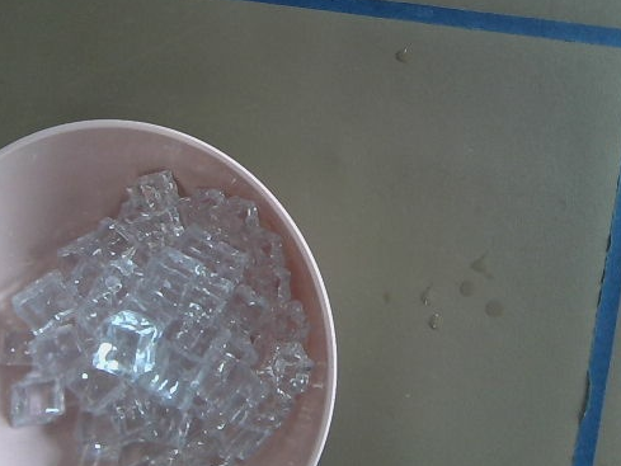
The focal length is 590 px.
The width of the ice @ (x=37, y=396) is 2.8 centimeters.
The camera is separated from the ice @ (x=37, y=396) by 30.9 centimeters.
